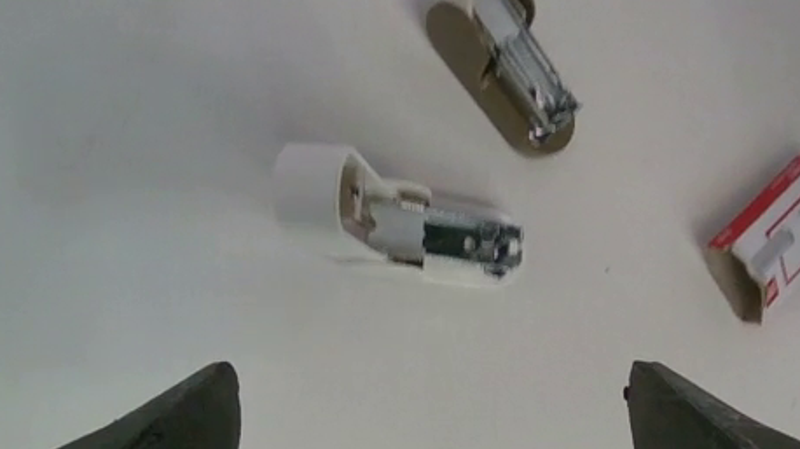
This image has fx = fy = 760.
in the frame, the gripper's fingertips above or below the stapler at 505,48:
Below.
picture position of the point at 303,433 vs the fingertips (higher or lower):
Lower.
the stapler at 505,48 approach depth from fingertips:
13.5 centimeters.
